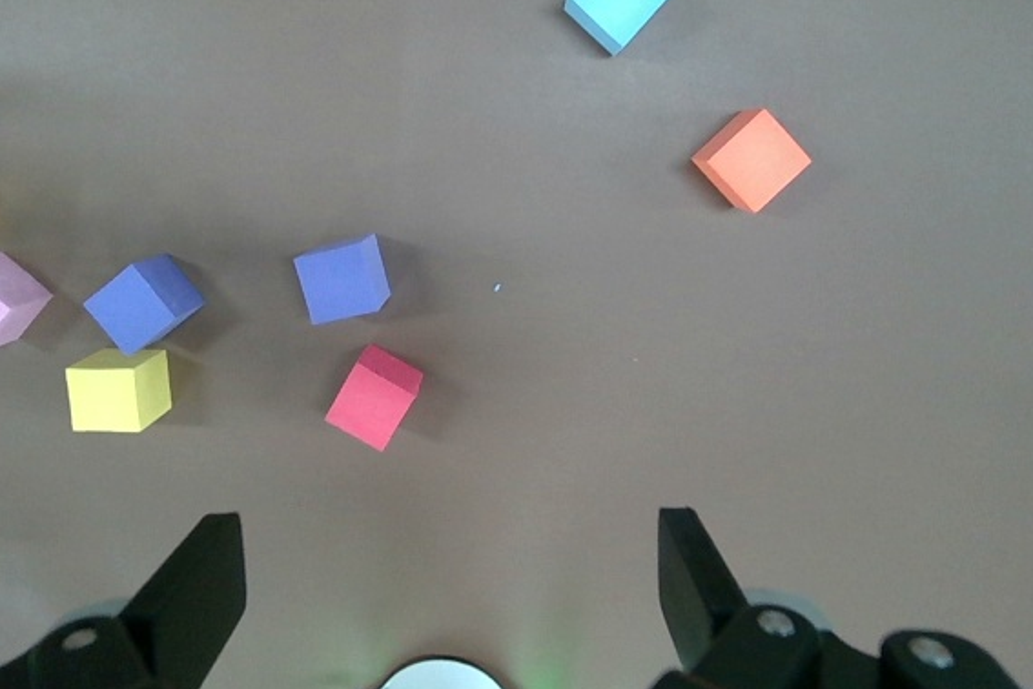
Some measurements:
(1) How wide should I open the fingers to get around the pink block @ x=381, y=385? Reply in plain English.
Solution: The estimated width of the pink block @ x=381, y=385 is 2.3 inches.
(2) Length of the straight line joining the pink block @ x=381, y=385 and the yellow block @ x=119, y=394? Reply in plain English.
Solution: A straight line from the pink block @ x=381, y=385 to the yellow block @ x=119, y=394 would be 9.2 inches long.
